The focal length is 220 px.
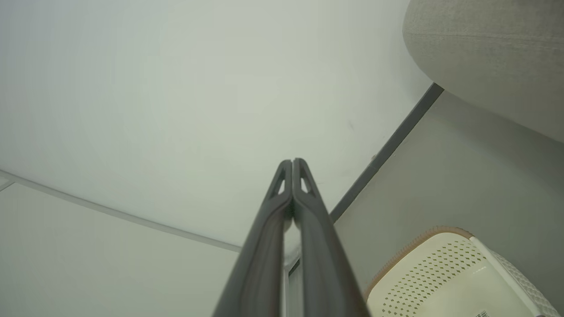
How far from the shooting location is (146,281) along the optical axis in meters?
0.795

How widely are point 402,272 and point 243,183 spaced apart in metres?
0.626

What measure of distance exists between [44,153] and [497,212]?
4.487 feet

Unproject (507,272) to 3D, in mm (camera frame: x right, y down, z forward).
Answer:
(291, 147, 258)

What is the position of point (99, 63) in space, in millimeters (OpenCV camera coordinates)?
(-519, -270, 631)

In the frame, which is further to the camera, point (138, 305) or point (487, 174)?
point (138, 305)

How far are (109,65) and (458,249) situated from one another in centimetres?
98.3

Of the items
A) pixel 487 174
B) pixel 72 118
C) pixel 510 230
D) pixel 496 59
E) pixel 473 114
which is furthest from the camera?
pixel 72 118

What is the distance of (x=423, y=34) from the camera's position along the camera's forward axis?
391mm

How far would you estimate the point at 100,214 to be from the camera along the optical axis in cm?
91.5

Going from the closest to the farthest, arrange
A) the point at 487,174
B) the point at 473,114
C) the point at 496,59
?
the point at 496,59, the point at 487,174, the point at 473,114

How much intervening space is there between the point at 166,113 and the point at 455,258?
86.2cm

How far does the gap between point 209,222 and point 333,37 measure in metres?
0.882

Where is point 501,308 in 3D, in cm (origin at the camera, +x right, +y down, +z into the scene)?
(41.6, 28.2, 37.0)

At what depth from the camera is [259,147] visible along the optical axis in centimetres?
81.0

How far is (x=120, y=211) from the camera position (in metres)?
0.936

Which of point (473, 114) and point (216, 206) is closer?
point (473, 114)

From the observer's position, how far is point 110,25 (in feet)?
1.924

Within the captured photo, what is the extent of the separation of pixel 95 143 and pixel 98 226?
1.218 feet

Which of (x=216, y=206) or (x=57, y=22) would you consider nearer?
(x=57, y=22)

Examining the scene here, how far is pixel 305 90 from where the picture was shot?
70.8 centimetres

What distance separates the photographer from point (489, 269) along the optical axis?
0.414m

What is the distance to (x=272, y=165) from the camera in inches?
32.80
